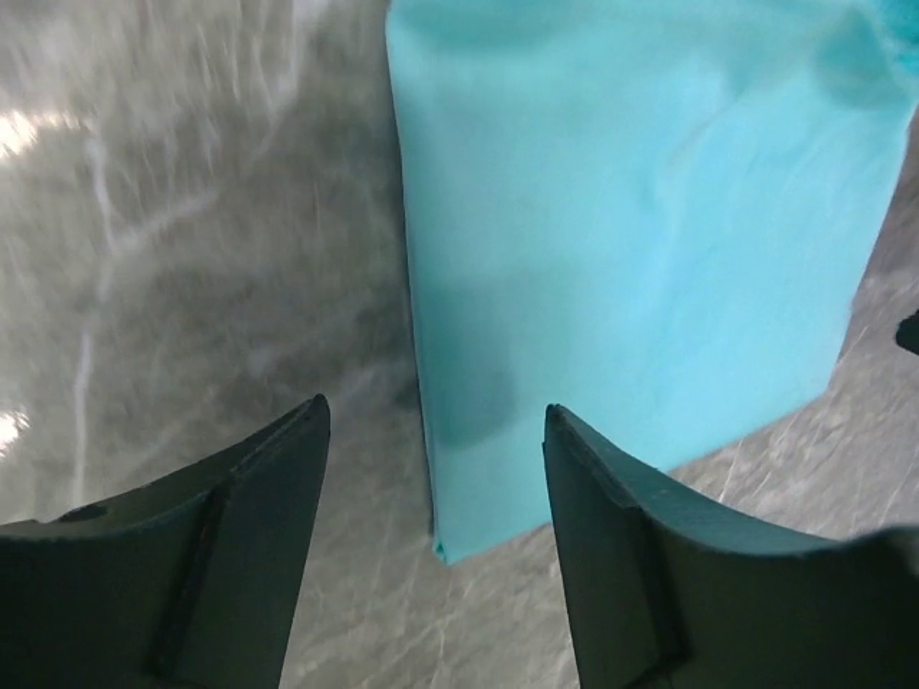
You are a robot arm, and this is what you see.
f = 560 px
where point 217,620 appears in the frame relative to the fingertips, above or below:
below
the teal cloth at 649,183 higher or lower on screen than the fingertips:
higher
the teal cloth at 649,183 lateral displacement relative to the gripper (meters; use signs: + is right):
0.07
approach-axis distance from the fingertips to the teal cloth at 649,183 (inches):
3
